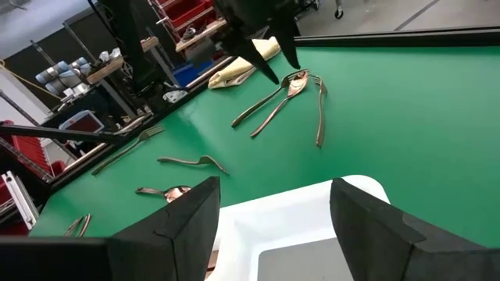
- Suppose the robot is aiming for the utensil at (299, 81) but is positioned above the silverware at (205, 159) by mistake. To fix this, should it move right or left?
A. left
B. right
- B.
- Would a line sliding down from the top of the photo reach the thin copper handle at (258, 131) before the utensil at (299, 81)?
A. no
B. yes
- A.
